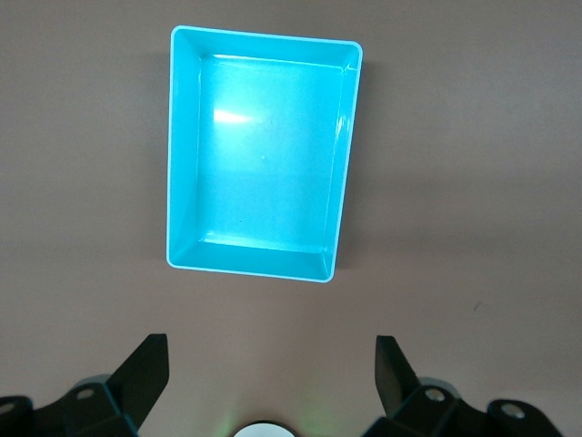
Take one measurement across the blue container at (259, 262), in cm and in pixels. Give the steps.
Real span ≈ 32.2 cm
Opposite edges: (245, 273), (267, 35)
Span in pixels = √((267 - 245)² + (273 - 35)²) = 239 px
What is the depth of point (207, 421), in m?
0.687
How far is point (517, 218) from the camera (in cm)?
58.7
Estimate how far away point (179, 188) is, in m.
0.513
